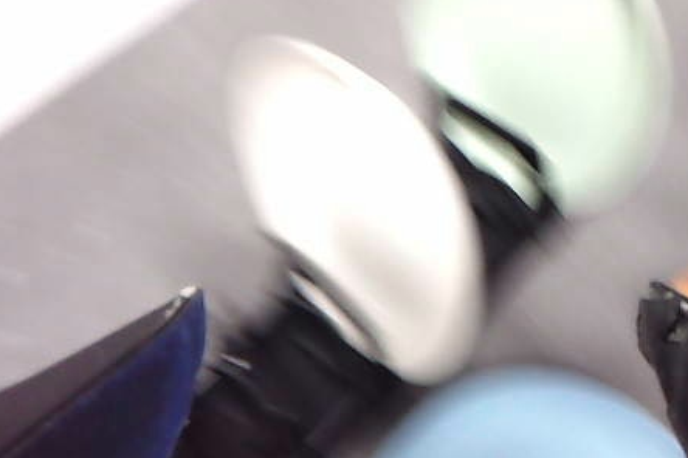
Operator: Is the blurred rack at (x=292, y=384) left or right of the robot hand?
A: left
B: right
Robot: A: left
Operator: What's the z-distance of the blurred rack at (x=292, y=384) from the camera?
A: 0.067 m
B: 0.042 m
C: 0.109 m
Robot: C: 0.109 m
